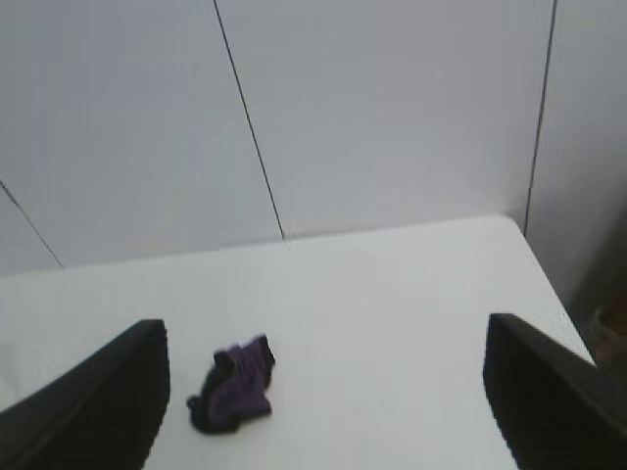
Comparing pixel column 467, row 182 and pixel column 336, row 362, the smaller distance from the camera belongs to pixel column 336, row 362.
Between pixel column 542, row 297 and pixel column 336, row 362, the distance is 26.1 cm.
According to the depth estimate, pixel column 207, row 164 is 67.4 cm from the camera.
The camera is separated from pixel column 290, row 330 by 63.5 cm.
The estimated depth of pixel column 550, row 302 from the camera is 60.1 cm.
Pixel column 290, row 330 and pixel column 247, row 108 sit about 28.3 cm from each other.
